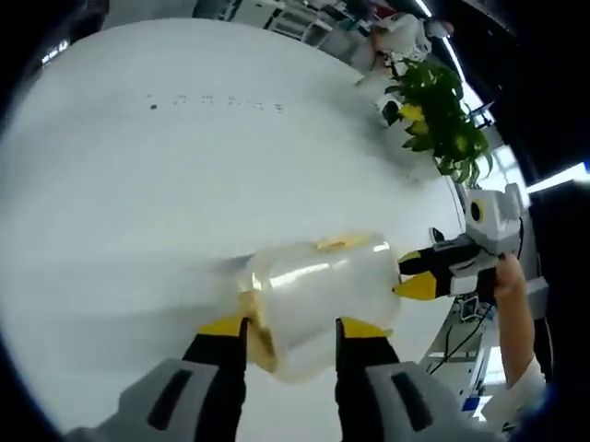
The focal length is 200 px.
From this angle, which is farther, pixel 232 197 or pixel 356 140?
pixel 356 140

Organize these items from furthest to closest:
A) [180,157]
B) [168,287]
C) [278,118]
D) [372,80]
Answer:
[372,80]
[278,118]
[180,157]
[168,287]

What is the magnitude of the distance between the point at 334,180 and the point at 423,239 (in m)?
0.33

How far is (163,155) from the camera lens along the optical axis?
0.18m

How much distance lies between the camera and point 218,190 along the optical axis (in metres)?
0.20

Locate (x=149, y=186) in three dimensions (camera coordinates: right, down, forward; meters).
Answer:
(-0.150, -0.045, 0.162)

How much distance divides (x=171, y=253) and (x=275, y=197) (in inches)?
5.38

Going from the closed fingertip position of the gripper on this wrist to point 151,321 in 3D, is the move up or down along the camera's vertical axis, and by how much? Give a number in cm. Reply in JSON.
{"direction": "down", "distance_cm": 3.6}

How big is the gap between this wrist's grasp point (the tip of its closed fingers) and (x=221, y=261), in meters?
0.09

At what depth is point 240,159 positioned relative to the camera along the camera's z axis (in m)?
0.23

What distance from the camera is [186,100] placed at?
0.21 m

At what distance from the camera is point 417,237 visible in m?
0.41

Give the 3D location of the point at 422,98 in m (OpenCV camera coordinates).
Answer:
(0.288, -0.285, 0.282)

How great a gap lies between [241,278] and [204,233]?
5.9cm

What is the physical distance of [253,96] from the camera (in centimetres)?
27.6

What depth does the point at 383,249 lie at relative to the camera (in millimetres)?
194

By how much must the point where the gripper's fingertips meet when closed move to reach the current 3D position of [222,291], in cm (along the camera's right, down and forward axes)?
(-6.5, 1.1, 5.1)

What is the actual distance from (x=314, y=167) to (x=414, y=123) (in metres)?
0.27

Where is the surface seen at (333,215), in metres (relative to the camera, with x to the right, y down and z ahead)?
(0.060, -0.020, 0.279)

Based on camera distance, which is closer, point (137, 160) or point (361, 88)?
point (137, 160)

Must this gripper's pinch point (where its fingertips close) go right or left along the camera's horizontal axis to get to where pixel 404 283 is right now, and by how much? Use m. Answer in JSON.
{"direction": "right", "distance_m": 0.118}

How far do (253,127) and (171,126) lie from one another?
119 millimetres

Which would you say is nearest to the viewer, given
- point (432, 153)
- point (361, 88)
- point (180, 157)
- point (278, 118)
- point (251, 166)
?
point (180, 157)

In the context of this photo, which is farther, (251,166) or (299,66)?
(299,66)

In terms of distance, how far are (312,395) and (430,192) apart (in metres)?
0.74

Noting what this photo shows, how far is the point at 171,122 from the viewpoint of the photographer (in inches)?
7.52

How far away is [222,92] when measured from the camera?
0.808 feet
